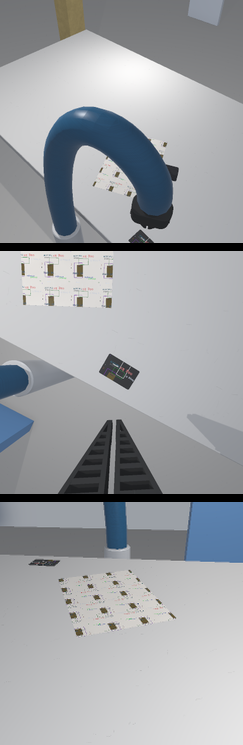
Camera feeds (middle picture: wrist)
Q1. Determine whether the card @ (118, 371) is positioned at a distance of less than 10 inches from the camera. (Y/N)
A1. N.

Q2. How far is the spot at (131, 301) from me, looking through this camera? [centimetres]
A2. 29.8 centimetres.

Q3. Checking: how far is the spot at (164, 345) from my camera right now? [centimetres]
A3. 30.5 centimetres.

